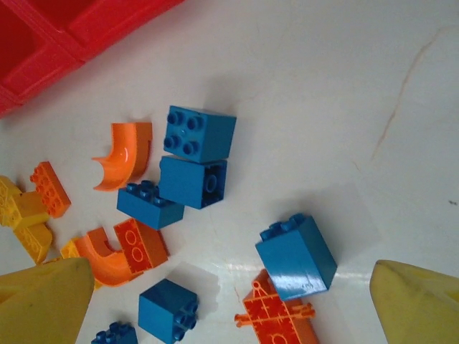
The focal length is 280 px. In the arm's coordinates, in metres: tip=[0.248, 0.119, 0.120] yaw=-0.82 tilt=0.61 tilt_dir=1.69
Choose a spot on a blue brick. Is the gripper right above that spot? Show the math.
Blue brick: at (295, 255)
Going straight down, the gripper lands at: (311, 205)
Offset right in the image: about -0.001 m
Offset up in the image: about -0.023 m
Image right, in the arm's axes = (cos(yaw), sin(yaw)) = (cos(-0.82), sin(-0.82)) = (0.682, -0.731)
Image up, in the arm's axes = (-sin(yaw), cos(yaw)) = (0.731, 0.682)
Move = offset right * image right + offset up * image up = -0.001 * (0.682, -0.731) + (-0.023) * (0.731, 0.682) = (-0.017, -0.015) m
Goal = tip + move = (0.248, 0.119) + (-0.017, -0.015) = (0.231, 0.104) m
Distance to move = sqrt((-0.017)^2 + (-0.015)^2) = 0.023 m
Lined up (within 0.02 m)? 0.023 >= 0.02, so no
